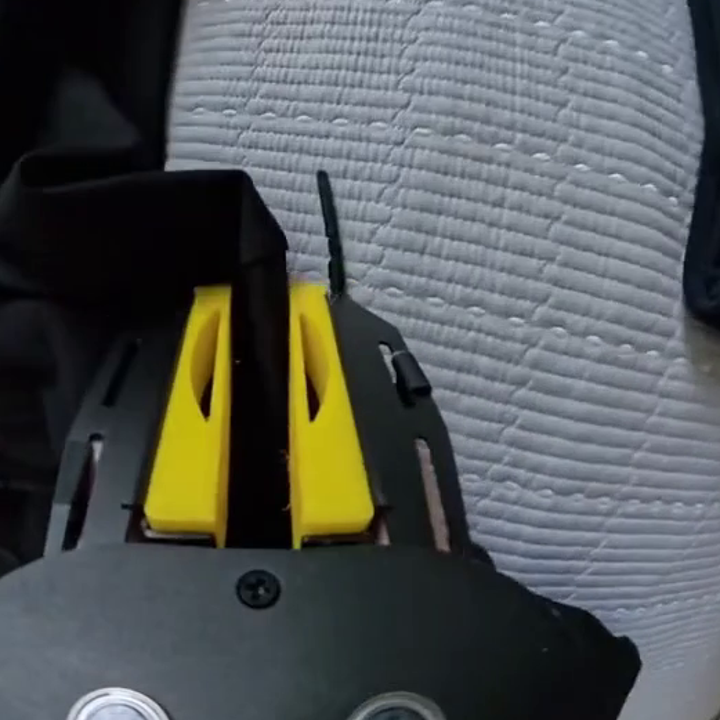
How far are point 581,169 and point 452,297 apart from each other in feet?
0.251

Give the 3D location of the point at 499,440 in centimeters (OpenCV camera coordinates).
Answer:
(5.8, 3.3, 15.7)

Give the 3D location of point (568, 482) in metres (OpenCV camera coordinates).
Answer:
(0.092, 0.055, 0.158)

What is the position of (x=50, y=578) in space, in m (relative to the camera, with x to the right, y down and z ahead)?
(-0.042, 0.035, 0.041)

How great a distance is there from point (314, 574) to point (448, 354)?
113 millimetres

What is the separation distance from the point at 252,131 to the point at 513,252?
0.389 ft

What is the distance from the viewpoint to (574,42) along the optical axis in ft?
0.406

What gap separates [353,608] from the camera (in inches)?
1.98

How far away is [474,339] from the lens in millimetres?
151

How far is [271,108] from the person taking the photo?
13.8 cm

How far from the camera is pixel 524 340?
0.490 ft

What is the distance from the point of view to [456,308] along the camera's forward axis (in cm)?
14.9

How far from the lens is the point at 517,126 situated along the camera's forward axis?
134mm

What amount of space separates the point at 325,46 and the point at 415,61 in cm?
4.0

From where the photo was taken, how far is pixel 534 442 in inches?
6.16

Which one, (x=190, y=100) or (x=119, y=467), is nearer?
(x=119, y=467)

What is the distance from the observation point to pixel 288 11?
0.128m

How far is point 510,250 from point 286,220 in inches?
3.54

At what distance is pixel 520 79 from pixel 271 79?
4.26 inches

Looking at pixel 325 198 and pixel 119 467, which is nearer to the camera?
pixel 119 467

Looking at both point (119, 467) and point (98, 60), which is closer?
point (119, 467)
